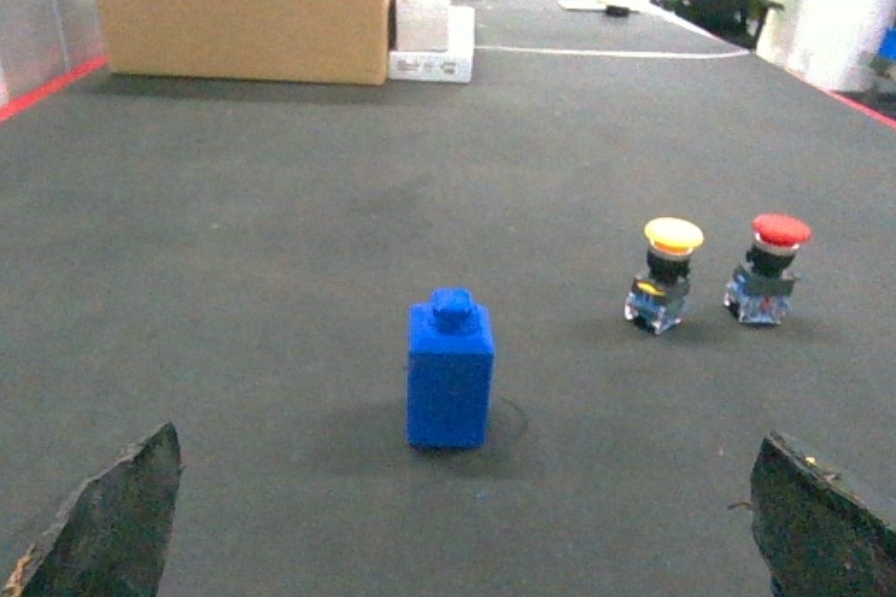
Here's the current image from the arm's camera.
Compute the depth of the big blue bin at pixel (451, 345) in camera coordinates. Give it in cm.
Roughly 37.7 cm
What's the span of the big blue bin at pixel (451, 345) along its longest direction (cm)?
Roughly 9.5 cm
How wide should I open the fingers to get around the big blue bin at pixel (451, 345) (cm)?
Roughly 4.5 cm
